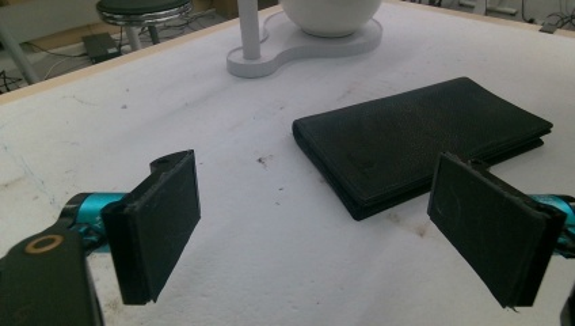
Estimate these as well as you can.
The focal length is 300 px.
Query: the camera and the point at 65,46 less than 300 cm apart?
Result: Yep
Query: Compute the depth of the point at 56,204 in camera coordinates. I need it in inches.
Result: 7.5
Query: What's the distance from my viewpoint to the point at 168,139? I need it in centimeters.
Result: 24.4
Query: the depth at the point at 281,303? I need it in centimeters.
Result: 14.6
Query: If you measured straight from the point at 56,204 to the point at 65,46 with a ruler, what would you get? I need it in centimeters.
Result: 238.7
